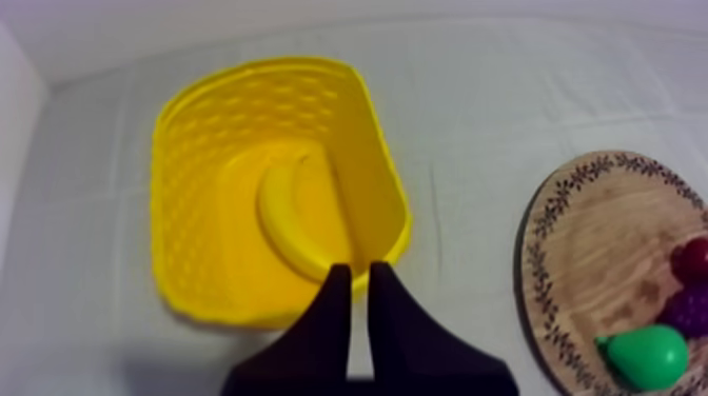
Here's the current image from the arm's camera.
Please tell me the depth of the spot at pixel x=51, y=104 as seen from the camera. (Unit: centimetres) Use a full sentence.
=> Relative to the camera, the spot at pixel x=51, y=104 sits at a depth of 49.5 cm.
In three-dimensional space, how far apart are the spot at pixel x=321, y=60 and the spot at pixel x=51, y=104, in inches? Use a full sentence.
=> distance from the spot at pixel x=321, y=60 to the spot at pixel x=51, y=104 is roughly 18.4 in
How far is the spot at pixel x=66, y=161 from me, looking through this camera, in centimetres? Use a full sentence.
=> The distance between the lens and the spot at pixel x=66, y=161 is 45.3 cm.
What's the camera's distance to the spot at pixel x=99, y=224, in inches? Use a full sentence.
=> From where the picture was taken, the spot at pixel x=99, y=224 is about 16.3 in away.
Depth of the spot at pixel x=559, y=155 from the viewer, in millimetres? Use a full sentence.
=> The camera sees the spot at pixel x=559, y=155 at a depth of 440 mm.
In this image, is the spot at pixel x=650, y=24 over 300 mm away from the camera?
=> yes
